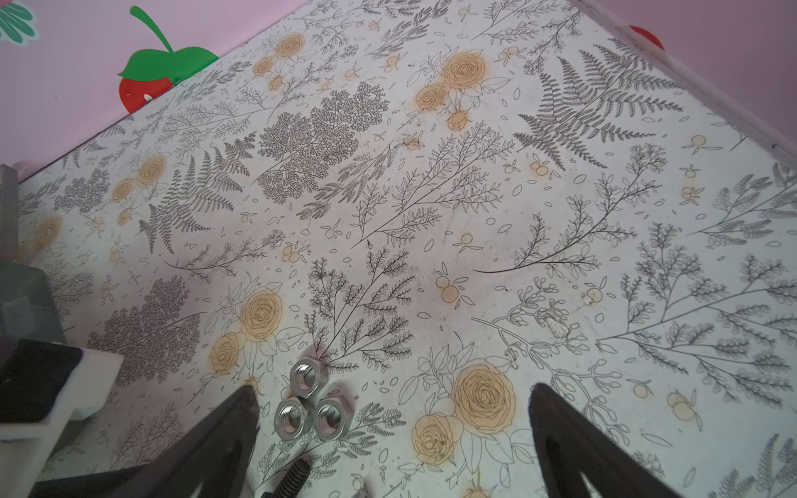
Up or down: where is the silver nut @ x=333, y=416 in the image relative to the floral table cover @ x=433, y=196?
Down.
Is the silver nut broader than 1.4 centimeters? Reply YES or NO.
YES.
